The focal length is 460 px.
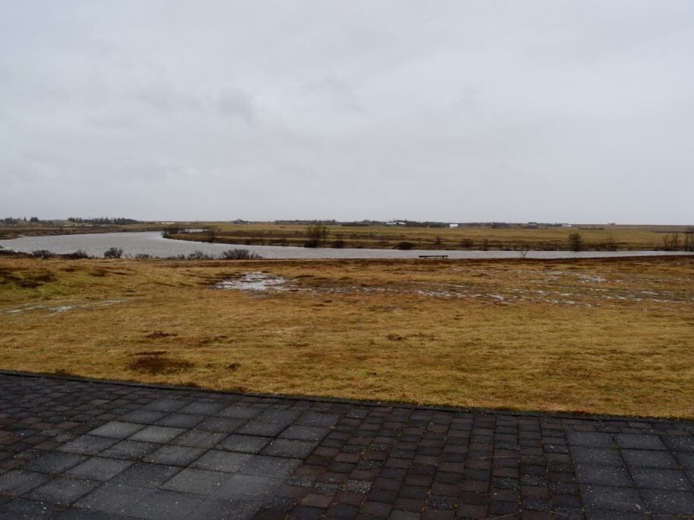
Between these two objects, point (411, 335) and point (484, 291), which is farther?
point (484, 291)

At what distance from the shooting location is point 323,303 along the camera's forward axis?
17715mm

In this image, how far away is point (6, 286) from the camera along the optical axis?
63.0 ft

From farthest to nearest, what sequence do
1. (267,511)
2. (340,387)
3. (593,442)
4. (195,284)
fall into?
1. (195,284)
2. (340,387)
3. (593,442)
4. (267,511)

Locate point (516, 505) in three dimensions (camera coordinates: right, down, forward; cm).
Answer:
(149, 217, 399)

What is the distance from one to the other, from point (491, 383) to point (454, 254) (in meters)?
61.8

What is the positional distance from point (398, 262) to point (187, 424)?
38.2m

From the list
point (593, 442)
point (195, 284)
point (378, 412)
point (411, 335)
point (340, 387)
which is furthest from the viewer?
point (195, 284)

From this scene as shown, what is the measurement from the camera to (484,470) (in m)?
4.63

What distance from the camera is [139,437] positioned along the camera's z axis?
5.65 m

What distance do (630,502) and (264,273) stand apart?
1134 inches

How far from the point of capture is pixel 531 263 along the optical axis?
41.7 m

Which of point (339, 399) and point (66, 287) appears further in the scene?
point (66, 287)

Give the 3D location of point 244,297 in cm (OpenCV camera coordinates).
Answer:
(-438, 163, 1960)

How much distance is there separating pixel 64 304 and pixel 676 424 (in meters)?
18.4

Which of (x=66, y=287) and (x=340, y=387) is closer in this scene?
(x=340, y=387)

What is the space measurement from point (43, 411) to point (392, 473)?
5.04 m

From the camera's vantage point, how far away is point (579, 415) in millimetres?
5992

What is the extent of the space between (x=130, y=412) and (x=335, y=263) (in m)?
35.6

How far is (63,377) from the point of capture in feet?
26.4

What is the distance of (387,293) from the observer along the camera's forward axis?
20.8 meters

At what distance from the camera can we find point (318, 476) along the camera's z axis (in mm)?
4628

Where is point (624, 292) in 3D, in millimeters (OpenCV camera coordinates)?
(12798, 1507, 20916)
